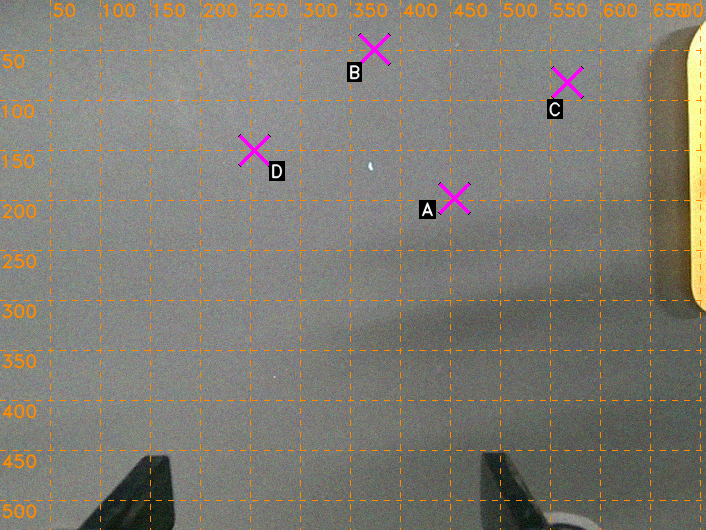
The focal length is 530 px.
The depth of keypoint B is 44.8 cm.
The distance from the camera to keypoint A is 47.8 cm.
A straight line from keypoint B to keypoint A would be 14.4 cm long.
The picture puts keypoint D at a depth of 46.5 cm.
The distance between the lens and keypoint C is 45.7 cm.
